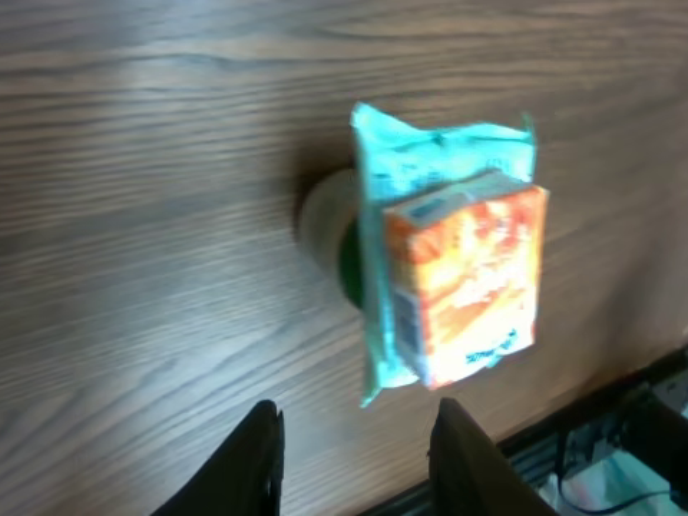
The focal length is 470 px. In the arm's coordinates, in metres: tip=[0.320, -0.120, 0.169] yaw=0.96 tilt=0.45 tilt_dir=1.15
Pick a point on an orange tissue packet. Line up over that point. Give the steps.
Orange tissue packet: at (465, 230)
Where the gripper would land: (202, 208)
Gap right in the image ≈ 0.066 m
Gap up in the image ≈ 0.018 m, ignoring height (the point only appears below the landing spot because of the viewpoint)
Image right, in the arm's axes = (cos(yaw), sin(yaw)) = (cos(0.96), sin(0.96)) = (0.574, 0.819)
Image up, in the arm's axes = (-sin(yaw), cos(yaw)) = (-0.819, 0.574)
Move = gap right * image right + gap up * image up = 0.066 * (0.574, 0.819) + 0.018 * (-0.819, 0.574) = (0.023, 0.064) m
Target = tip + move = (0.320, -0.120) + (0.023, 0.064) = (0.343, -0.056) m
Distance to move = sqrt(0.023^2 + 0.064^2) = 0.068 m
Lined up to begin with (within 0.02 m)? 0.068 >= 0.02, so no
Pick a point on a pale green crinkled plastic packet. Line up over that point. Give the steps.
Pale green crinkled plastic packet: at (413, 159)
Where the gripper would land: (202, 208)
Gap right in the image ≈ 0.060 m
Gap up in the image ≈ 0.037 m
Image right, in the arm's axes = (cos(yaw), sin(yaw)) = (cos(0.96), sin(0.96)) = (0.574, 0.819)
Image up, in the arm's axes = (-sin(yaw), cos(yaw)) = (-0.819, 0.574)
Move = gap right * image right + gap up * image up = 0.060 * (0.574, 0.819) + 0.037 * (-0.819, 0.574) = (0.004, 0.070) m
Target = tip + move = (0.320, -0.120) + (0.004, 0.070) = (0.324, -0.050) m
Distance to move = sqrt(0.004^2 + 0.070^2) = 0.070 m
Lined up to begin with (within 0.02 m)? 0.070 >= 0.02, so no
